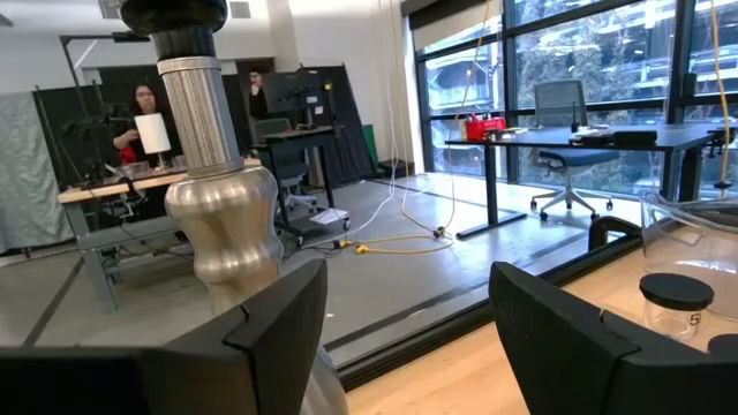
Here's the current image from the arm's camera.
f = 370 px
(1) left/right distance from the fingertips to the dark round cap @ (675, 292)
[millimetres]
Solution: My estimate is 226 mm to the right.
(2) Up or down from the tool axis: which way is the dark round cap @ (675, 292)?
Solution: You'd move down.
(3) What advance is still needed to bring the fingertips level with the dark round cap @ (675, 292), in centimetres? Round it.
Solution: Approximately 15 cm.
